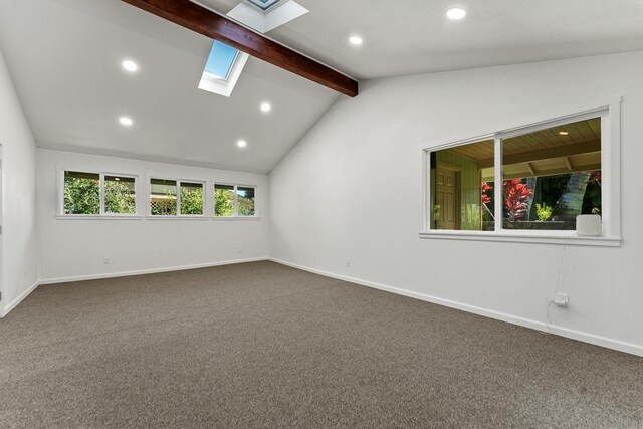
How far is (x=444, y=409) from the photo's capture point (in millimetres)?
1697

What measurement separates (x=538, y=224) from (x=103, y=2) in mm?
5089

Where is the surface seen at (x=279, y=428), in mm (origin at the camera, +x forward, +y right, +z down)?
(1547, -224, 1152)

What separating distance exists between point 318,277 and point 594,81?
4.37m

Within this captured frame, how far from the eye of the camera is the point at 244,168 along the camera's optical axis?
704 cm

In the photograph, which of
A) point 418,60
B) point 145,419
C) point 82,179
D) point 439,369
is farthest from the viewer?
point 82,179

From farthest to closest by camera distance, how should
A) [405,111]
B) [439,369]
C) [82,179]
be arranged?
[82,179], [405,111], [439,369]

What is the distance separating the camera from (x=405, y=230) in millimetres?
4070

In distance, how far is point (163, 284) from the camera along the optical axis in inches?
189

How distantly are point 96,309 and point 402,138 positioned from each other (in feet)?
15.0

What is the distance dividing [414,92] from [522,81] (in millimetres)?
1305

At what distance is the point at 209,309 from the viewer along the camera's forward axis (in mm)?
3520

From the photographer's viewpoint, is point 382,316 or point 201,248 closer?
point 382,316

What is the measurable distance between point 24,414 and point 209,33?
362 centimetres

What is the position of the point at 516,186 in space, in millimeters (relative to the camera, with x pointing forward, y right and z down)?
(3193, 2171, -312)

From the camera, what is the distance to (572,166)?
2828 mm

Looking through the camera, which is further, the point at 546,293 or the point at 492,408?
the point at 546,293

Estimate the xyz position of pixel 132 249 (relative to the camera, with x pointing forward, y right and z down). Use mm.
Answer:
(5652, -3724, 691)

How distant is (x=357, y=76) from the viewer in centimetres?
451

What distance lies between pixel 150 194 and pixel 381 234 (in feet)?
15.6

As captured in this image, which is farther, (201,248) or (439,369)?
(201,248)

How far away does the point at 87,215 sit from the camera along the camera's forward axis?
5.25m

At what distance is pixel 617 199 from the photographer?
8.01 feet
